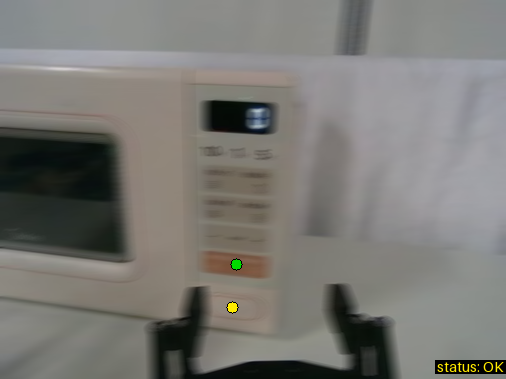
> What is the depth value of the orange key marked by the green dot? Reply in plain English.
The orange key marked by the green dot appears at a camera distance of 10.8 inches.
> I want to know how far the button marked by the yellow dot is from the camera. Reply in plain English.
The button marked by the yellow dot appears at a camera distance of 11.4 inches.
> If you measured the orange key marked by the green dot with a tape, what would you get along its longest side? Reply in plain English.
Lengthwise, the orange key marked by the green dot comes in at around 2.3 inches.
